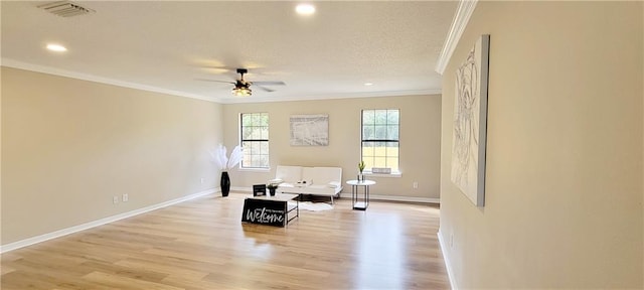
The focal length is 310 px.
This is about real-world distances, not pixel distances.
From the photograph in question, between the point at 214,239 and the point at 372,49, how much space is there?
10.1 feet

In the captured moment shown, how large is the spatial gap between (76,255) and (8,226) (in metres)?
1.02

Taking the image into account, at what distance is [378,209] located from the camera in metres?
5.63

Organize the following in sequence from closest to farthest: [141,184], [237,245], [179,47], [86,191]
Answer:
[179,47] < [237,245] < [86,191] < [141,184]

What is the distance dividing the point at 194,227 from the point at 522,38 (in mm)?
4645

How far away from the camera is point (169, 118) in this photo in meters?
6.07

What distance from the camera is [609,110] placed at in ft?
2.30

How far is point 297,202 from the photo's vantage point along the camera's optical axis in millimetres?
5316

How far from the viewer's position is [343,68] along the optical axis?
409 centimetres

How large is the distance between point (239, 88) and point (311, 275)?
248cm

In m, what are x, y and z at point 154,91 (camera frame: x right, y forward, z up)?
(-3.06, 5.70, 0.98)

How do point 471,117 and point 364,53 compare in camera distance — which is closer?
point 471,117

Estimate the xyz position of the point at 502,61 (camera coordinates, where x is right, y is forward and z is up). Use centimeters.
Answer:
(85, 147, 39)

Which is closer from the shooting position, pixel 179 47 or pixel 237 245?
pixel 179 47

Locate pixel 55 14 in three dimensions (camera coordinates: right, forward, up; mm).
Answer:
(-1956, 2295, 958)

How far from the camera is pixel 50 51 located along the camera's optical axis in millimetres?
3320

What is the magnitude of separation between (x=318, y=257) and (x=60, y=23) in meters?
3.16

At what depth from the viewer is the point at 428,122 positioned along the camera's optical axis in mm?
6223

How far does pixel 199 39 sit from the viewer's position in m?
2.87

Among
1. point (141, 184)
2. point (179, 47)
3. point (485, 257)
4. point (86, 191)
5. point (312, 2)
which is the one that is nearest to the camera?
point (485, 257)

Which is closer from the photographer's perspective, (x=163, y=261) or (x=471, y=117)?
(x=471, y=117)

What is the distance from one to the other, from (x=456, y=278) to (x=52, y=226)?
196 inches

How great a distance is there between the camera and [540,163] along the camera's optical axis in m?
1.06
